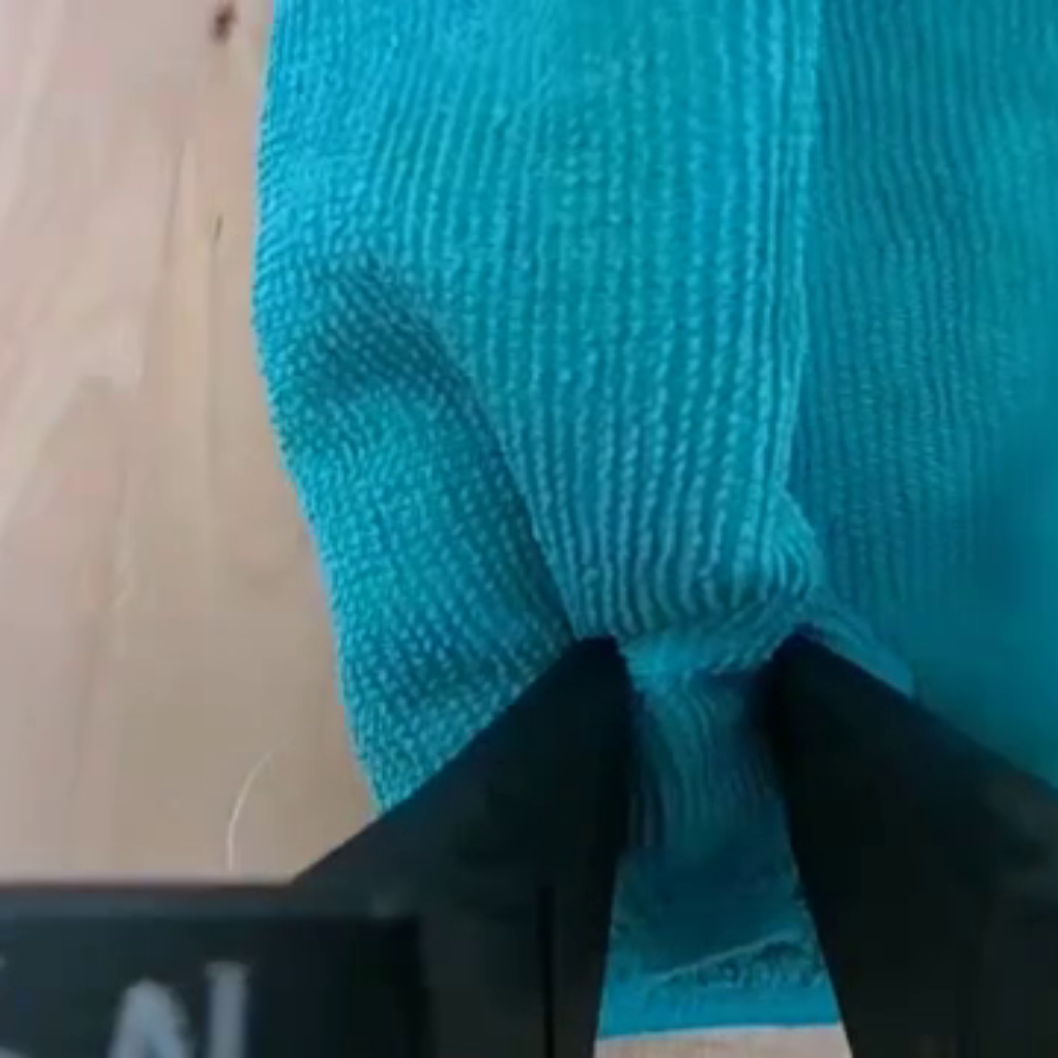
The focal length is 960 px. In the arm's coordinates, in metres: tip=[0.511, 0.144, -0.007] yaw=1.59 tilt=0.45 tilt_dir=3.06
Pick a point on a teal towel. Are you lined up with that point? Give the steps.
Teal towel: pixel (721, 268)
Spot straight below the gripper: (717, 694)
Error right in the picture ≈ -0.001 m
Error up in the picture ≈ 0.045 m
Picture right, in the arm's axes = (cos(yaw), sin(yaw)) = (cos(1.59), sin(1.59)) = (-0.019, 1.000)
Picture up, in the arm's axes = (-sin(yaw), cos(yaw)) = (-1.000, -0.019)
Move = error right * picture right + error up * picture up = -0.001 * (-0.019, 1.000) + 0.045 * (-1.000, -0.019) = (-0.045, -0.002) m
Goal = tip + move = (0.511, 0.144) + (-0.045, -0.002) = (0.466, 0.142) m
Length of the move = sqrt((-0.045)^2 + (-0.002)^2) = 0.045 m
Lined up (within 0.02 m)? 0.045 >= 0.02, so no
